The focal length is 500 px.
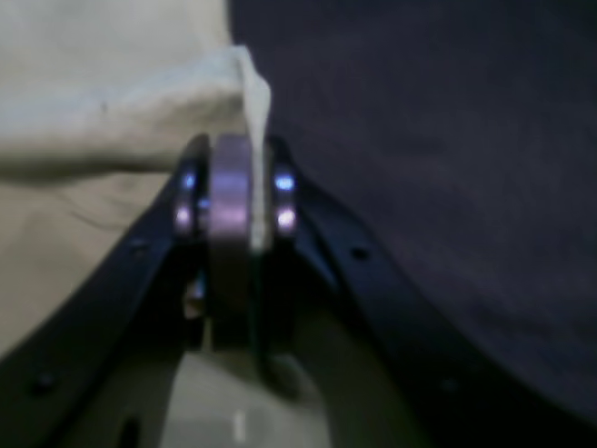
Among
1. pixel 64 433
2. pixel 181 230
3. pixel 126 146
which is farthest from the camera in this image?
pixel 126 146

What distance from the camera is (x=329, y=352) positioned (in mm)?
81

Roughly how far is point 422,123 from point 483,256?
51mm

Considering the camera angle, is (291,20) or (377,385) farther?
(291,20)

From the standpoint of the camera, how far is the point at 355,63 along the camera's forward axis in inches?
6.92

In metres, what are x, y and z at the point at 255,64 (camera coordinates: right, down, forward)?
(-0.015, -0.055, 0.170)

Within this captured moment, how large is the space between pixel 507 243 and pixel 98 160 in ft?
0.460

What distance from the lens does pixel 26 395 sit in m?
0.053

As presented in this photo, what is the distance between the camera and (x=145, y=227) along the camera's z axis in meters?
0.087

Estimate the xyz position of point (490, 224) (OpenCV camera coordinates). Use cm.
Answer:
(6.6, 0.0, 18.2)

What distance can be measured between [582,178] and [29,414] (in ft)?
0.628

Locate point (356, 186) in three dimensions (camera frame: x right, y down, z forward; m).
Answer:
(0.019, -0.013, 0.175)

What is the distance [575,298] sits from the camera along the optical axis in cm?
18.6

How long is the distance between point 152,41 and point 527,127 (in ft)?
0.440

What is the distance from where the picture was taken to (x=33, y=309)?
0.469ft

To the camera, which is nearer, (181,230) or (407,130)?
(181,230)

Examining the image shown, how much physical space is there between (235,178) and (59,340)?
0.043 metres

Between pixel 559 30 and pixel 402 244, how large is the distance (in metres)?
0.096

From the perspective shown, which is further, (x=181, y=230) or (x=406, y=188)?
(x=406, y=188)

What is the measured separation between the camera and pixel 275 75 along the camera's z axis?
171 mm

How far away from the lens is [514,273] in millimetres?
183

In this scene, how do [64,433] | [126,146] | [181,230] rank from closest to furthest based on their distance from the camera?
[64,433]
[181,230]
[126,146]

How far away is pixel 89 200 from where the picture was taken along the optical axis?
146mm
